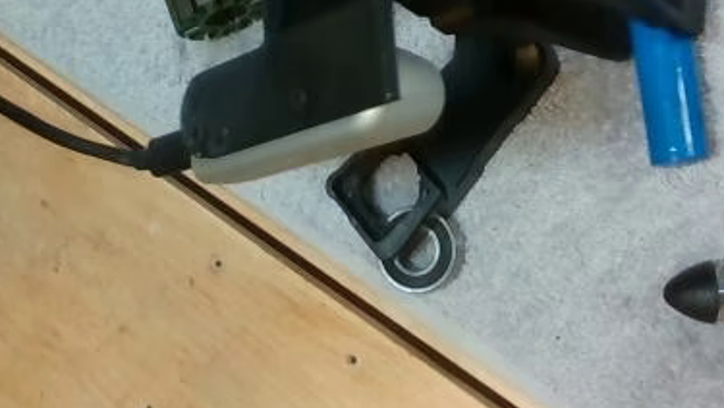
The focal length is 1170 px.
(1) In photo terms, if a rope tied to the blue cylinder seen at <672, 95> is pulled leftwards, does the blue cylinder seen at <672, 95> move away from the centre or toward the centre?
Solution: Toward the centre
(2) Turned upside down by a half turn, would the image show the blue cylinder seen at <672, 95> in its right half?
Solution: No
